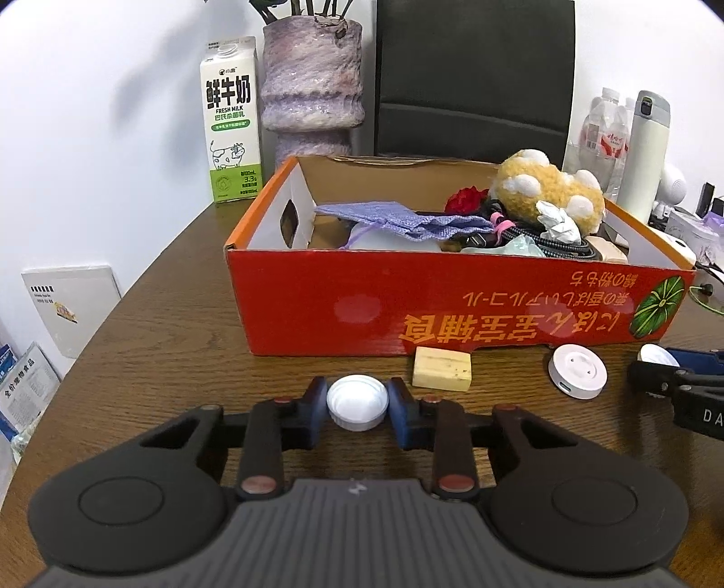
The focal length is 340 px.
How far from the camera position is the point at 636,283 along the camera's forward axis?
0.166 metres

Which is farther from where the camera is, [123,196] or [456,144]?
[123,196]

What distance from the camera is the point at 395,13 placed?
0.293 meters

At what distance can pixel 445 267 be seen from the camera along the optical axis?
156 millimetres

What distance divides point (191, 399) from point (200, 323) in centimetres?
7.0

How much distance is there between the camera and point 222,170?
41.1 centimetres

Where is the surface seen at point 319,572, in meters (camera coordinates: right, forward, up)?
(-0.006, 0.038, -0.039)

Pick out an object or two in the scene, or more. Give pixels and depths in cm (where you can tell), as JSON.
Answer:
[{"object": "booklets", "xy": [27, 389]}, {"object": "small white cap", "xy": [358, 401], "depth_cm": 13.6}]

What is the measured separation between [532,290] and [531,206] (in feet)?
0.402

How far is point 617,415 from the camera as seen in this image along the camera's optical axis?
0.153 meters

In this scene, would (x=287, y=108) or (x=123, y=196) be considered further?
(x=123, y=196)

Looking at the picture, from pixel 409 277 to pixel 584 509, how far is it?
12.9 centimetres

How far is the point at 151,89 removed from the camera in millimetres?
416

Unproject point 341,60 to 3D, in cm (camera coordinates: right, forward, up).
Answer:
(-2.1, 32.3, 28.5)

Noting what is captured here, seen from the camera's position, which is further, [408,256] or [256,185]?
[256,185]

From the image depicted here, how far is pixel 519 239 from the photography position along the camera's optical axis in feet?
0.662

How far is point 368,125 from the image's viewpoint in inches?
17.21

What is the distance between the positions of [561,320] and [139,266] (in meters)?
0.754
